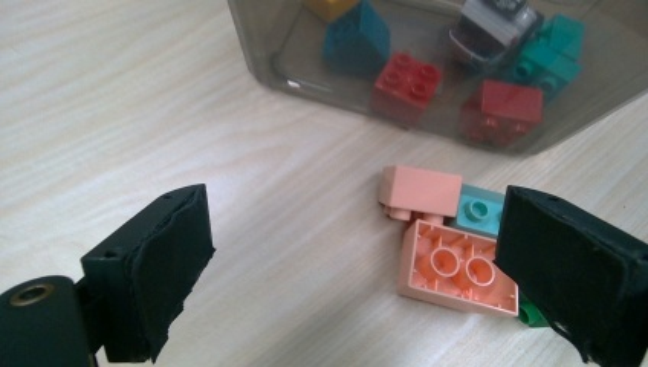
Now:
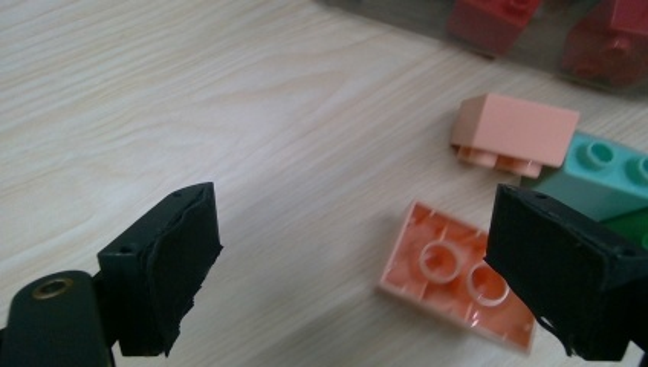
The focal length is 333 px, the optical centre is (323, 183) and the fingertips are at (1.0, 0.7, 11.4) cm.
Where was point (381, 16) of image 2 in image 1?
[316, 96]
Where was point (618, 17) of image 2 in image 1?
[486, 104]
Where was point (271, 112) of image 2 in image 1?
[229, 184]
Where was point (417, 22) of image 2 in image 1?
[345, 100]
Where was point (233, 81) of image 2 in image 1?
[195, 159]
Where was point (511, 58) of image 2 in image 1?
[421, 128]
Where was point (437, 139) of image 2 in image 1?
[367, 199]
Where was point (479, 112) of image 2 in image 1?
[392, 179]
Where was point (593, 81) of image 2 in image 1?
[482, 144]
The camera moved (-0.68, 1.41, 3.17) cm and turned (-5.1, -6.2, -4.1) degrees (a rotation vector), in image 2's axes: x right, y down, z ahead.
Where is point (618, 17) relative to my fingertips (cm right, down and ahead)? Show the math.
Match in image 1: (486, 104)
Lens distortion: small
Without the rotation = (486, 104) rotated by (5.1, 6.2, 4.1) degrees = (545, 80)
Parallax in x = 545 - 618 = -73 px
Pixels from centre = 545 - 323 = 222 px
Depth = (focal length × move right - pixels from centre × move ahead) / parallax = (333 × (-0.68) - 222 × 3.17) / (-73) = (-226.44 - 703.74) / (-73) = -930.18 / (-73) = 12.7 cm
Right of the camera = (x - centre x) × depth / focal length = (618 - 323) × 12.7 / 333 = 11.3 cm
Down from the camera = (y - centre y) × depth / focal length = (17 - 183) × 12.7 / 333 = -6.3 cm
From the fingertips = (right, down, depth) - fingertips = (11.3, -6.3, 12.7) - (1.0, 0.7, 11.4) = (10.3, -7.0, 1.3) cm
Between the fingers? no
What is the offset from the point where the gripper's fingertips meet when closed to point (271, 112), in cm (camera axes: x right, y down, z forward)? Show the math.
Match in image 1: (229, 184)
Lens distortion: small
Without the rotation = (229, 184) rotated by (5.1, 6.2, 4.1) degrees = (268, 149)
Parallax in y = 149 - 112 = 37 px
Pixels from centre = 149 - 183 = -34 px
Depth = (focal length × move down - pixels from centre × move ahead) / parallax = (333 × 1.41 - (-34) × 3.17) / 37 = (469.53 - (-107.78)) / 37 = 577.31 / 37 = 15.6 cm
Right of the camera = (x - centre x) × depth / focal length = (271 - 323) × 15.6 / 333 = -2.4 cm
Down from the camera = (y - centre y) × depth / focal length = (112 - 183) × 15.6 / 333 = -3.3 cm
From the fingertips = (right, down, depth) - fingertips = (-2.4, -3.3, 15.6) - (1.0, 0.7, 11.4) = (-3.4, -4.0, 4.2) cm
Between the fingers? no
